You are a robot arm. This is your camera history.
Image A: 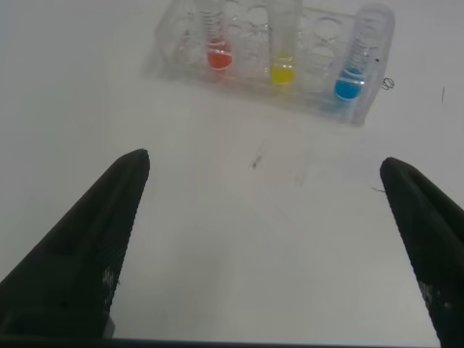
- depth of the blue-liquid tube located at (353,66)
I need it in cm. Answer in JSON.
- {"result_cm": 30.6}
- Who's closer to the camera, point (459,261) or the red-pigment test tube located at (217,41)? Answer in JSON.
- {"result": "point (459,261)"}
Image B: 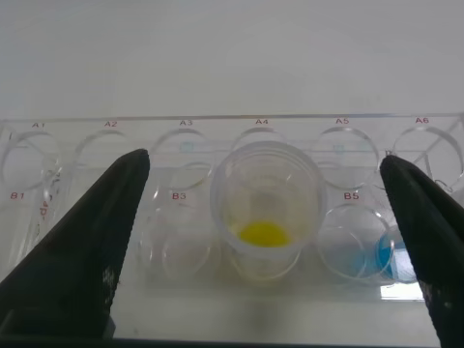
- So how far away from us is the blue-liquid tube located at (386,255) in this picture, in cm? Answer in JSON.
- {"result_cm": 15.7}
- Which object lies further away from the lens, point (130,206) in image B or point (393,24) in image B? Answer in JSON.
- {"result": "point (393,24) in image B"}
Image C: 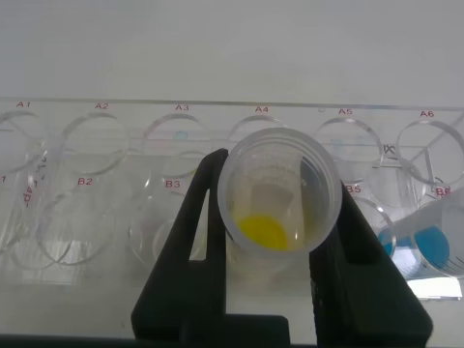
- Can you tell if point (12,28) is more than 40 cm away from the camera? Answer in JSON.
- {"result": false}
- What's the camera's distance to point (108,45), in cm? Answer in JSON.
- {"result_cm": 25.1}
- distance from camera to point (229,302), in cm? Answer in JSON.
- {"result_cm": 17.4}
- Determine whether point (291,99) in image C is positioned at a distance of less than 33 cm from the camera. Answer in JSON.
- {"result": true}
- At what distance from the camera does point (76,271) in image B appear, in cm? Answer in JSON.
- {"result_cm": 7.2}
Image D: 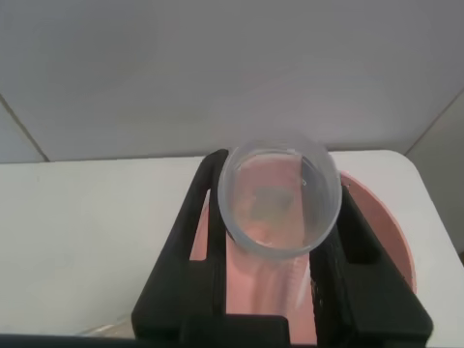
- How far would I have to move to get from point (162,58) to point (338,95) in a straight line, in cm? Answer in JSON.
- {"result_cm": 15.4}
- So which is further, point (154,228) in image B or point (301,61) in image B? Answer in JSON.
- {"result": "point (301,61) in image B"}
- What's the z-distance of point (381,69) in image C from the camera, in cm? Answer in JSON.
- {"result_cm": 23.3}
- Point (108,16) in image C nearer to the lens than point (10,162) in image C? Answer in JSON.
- {"result": false}
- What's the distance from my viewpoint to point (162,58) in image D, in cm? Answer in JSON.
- {"result_cm": 22.8}
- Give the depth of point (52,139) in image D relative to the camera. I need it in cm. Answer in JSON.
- {"result_cm": 28.7}
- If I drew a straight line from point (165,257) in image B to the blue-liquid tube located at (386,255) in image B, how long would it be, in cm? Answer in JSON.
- {"result_cm": 12.5}
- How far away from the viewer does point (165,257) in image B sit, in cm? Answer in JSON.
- {"result_cm": 19.2}
